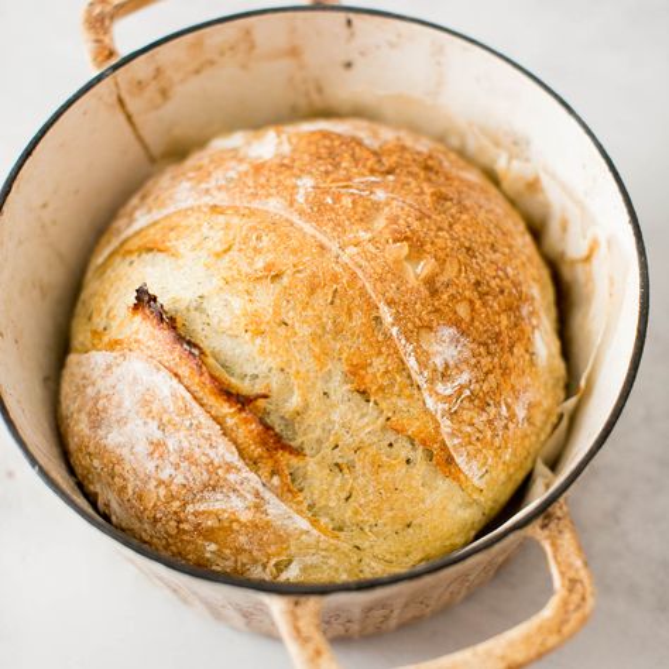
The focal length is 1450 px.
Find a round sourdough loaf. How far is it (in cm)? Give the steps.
Position in the image: (314, 356)
Opposite edges: (64, 428), (551, 284)
Apparent size = √((551 - 64)² + (428 - 284)²) = 508 px
True size ≈ 20.5 cm
Distance from the camera = focal length · true size / apparent size = 1450 · 20.5 / 508 = 58.5 cm
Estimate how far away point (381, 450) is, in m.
0.575
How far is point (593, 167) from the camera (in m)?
0.627
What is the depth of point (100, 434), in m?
0.592
